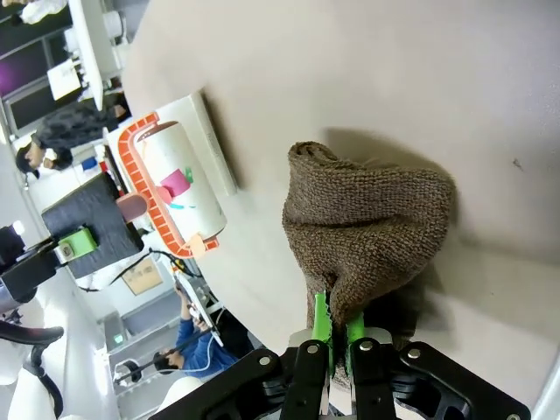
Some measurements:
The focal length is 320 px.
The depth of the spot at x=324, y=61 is 14.2 centimeters.
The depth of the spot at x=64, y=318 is 355.7 centimeters.
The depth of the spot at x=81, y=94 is 355.8 centimeters.
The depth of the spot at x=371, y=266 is 11.2 centimeters.
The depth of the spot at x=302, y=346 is 10.1 centimeters.
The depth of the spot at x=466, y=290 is 13.0 centimeters.
